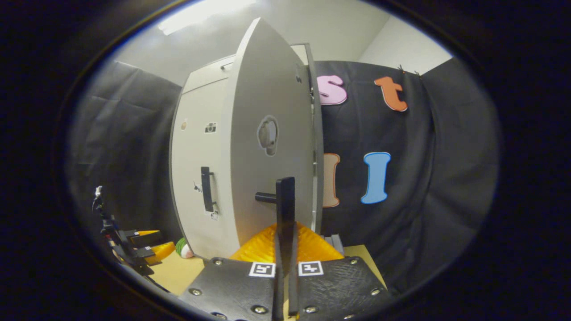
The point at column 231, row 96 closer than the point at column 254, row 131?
yes

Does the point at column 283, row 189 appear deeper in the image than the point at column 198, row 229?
no

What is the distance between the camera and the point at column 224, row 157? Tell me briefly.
Maybe 102 mm.

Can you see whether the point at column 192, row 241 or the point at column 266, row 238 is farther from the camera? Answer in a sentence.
It would be the point at column 192, row 241.

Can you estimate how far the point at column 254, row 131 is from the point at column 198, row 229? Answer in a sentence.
It's about 181 mm.

